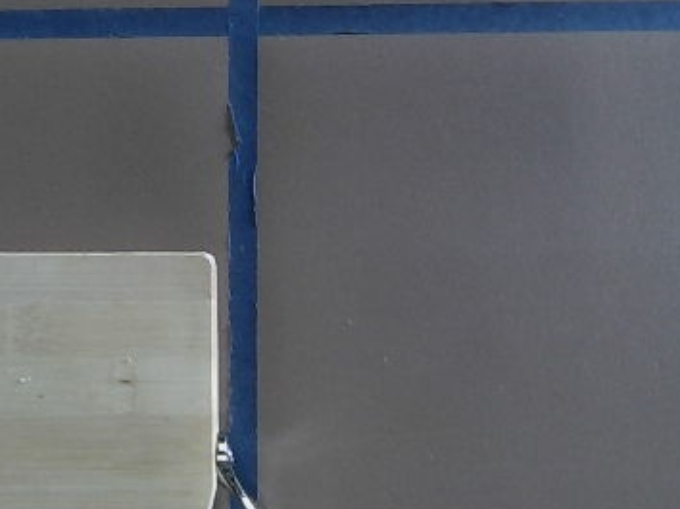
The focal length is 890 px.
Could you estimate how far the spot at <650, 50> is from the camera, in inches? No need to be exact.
13 inches

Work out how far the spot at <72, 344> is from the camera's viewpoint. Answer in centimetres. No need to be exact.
30 centimetres

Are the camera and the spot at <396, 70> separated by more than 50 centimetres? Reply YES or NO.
NO

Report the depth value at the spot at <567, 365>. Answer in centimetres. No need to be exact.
32 centimetres

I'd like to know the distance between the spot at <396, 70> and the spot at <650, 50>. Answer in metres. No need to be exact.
0.09 metres

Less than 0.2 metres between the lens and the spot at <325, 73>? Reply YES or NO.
NO

